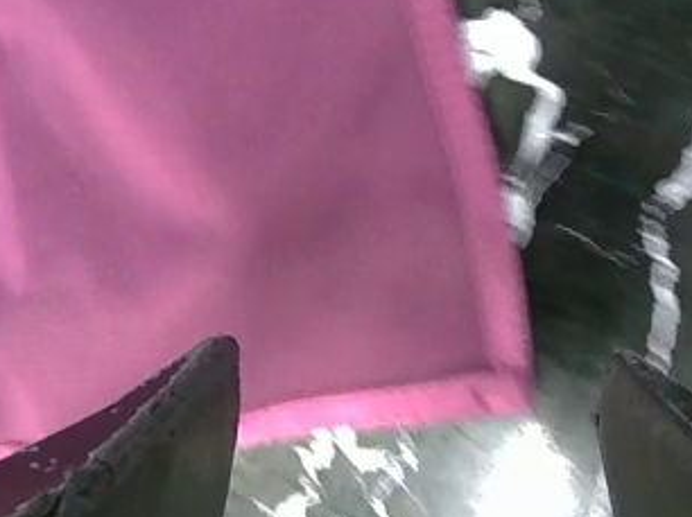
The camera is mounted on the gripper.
<question>Can you tell how far point column 634, row 373 is from the camera? Roughly is fine. Say it as you would aloud.</question>
<answer>Thirteen centimetres</answer>
<question>From the camera, how far is point column 401, row 472? Roughly is fine. Say it as you would aloud.</question>
<answer>Eighteen centimetres</answer>
<question>Along the viewing direction, how far away is point column 609, row 414? Roughly is fine. Say it as you would aloud.</question>
<answer>Fourteen centimetres</answer>
<question>Along the viewing direction, how far away is point column 118, row 220? Roughly is fine. Say it as you would aloud.</question>
<answer>Nineteen centimetres</answer>
<question>Is point column 405, row 127 farther from the camera than point column 220, row 387, or is it the other way around?</question>
<answer>Point column 405, row 127</answer>
<question>What is the depth value of point column 505, row 364? Roughly is fine. Say it as you would aloud.</question>
<answer>Seventeen centimetres</answer>
<question>need distance point column 609, row 414 to point column 118, row 220
Roughly is fine. Say it as you would aloud.</question>
<answer>Eleven centimetres</answer>
